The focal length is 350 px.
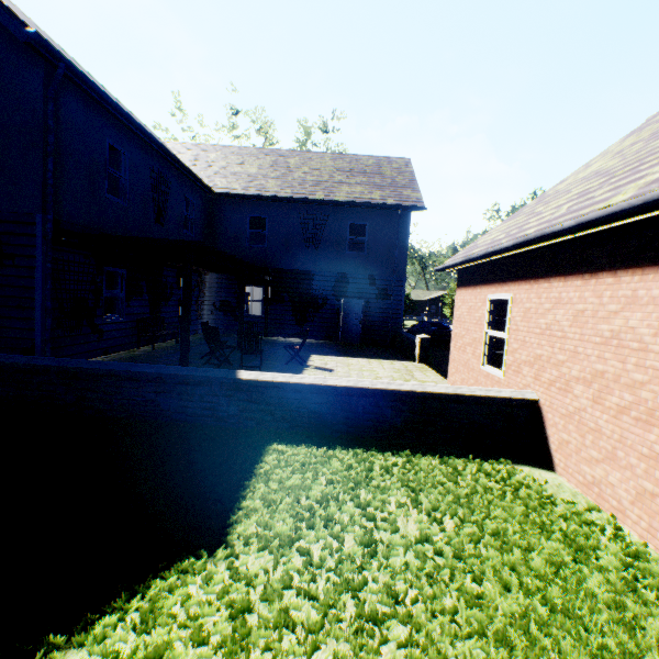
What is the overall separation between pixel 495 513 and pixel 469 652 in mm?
1663

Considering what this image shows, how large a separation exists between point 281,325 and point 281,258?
3380mm

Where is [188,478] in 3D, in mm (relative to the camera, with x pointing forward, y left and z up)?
(3885, 1539, -1621)

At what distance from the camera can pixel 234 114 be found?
27834 mm

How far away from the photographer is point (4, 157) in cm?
776

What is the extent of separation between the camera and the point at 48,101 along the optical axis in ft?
25.2

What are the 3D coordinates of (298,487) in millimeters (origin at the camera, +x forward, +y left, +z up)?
(3836, 337, -1705)

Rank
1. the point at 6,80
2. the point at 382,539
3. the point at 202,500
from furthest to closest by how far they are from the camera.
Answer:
the point at 6,80 > the point at 202,500 > the point at 382,539

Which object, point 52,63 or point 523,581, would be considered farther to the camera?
point 52,63

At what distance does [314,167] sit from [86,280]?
14.6m

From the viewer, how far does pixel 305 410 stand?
546cm

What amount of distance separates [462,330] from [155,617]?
26.4 feet

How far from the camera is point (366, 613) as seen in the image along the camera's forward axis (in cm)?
235

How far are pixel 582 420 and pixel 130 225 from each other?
12.4 m

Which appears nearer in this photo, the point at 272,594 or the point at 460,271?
the point at 272,594

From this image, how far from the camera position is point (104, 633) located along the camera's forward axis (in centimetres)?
214

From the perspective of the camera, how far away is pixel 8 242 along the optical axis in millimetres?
7908

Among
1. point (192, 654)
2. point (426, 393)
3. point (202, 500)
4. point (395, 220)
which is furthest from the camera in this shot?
point (395, 220)

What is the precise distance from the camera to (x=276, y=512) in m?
3.35

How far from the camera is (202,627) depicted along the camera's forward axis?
222 centimetres

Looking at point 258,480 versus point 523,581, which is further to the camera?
point 258,480

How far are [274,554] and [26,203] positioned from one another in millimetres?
9163

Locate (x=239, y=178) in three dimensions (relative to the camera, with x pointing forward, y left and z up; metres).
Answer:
(18.57, 4.72, 7.99)
